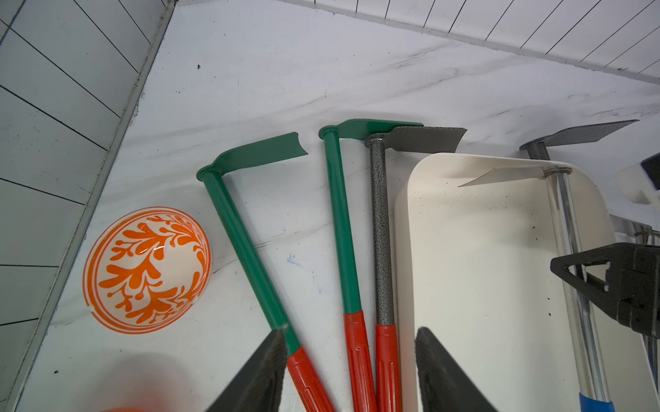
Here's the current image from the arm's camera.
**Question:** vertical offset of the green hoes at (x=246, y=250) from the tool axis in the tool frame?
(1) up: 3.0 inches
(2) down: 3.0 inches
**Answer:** (2)

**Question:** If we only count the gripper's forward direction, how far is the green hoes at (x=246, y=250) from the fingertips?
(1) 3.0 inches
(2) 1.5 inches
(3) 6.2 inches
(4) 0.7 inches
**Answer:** (3)

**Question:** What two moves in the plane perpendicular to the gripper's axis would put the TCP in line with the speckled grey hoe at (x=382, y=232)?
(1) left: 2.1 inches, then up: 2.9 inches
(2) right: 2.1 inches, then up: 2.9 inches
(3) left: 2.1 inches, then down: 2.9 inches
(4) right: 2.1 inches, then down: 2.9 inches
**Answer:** (4)

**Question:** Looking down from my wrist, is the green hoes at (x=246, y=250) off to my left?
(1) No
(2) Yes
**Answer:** (2)

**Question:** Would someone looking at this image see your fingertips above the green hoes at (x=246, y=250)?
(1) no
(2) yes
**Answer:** (1)

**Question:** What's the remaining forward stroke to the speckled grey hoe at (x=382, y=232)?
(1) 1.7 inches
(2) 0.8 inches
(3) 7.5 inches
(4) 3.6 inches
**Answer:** (3)

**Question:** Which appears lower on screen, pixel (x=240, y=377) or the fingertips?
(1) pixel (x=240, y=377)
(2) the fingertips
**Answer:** (1)

